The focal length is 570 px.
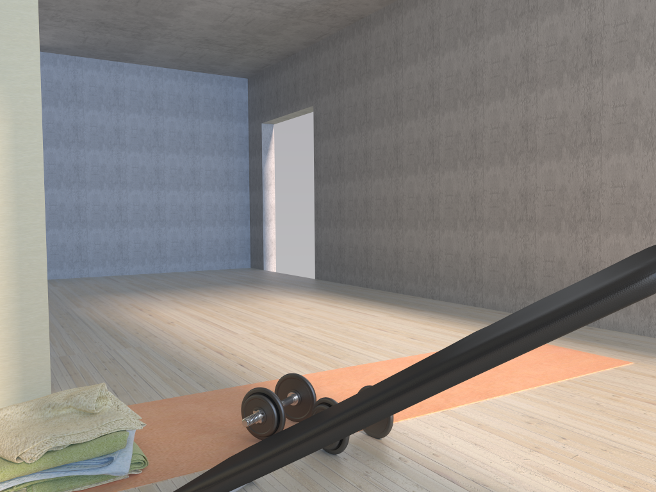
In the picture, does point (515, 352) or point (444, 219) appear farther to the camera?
point (444, 219)

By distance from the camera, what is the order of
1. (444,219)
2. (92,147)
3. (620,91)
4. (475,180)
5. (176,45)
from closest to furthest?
(620,91), (475,180), (444,219), (176,45), (92,147)

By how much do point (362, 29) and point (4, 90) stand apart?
431 cm

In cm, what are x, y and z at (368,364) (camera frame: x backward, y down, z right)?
(-284, 59, 20)

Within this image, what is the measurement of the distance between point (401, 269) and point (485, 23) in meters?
2.26

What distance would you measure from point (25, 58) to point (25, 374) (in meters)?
1.22

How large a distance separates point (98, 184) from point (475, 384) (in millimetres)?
6133

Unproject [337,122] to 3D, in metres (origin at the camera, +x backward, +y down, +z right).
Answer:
(-6.28, -1.36, 0.10)

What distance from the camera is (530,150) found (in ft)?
13.5

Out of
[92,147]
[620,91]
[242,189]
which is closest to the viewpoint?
[620,91]

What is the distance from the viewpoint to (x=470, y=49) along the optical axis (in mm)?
4572

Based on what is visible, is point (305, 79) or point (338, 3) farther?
point (305, 79)

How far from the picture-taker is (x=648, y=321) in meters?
3.43

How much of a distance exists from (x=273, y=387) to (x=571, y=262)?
2400mm

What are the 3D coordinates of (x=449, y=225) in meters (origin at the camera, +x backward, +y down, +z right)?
(-4.84, -0.17, 1.04)

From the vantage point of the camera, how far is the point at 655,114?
3354 mm

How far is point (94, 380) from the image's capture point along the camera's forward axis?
260cm

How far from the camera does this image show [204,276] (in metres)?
7.23

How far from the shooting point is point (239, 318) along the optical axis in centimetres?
417

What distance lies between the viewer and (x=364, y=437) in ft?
6.24

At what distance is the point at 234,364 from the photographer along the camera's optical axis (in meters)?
2.87

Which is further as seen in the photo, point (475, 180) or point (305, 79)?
point (305, 79)

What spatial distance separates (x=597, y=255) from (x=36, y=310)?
3.25 m
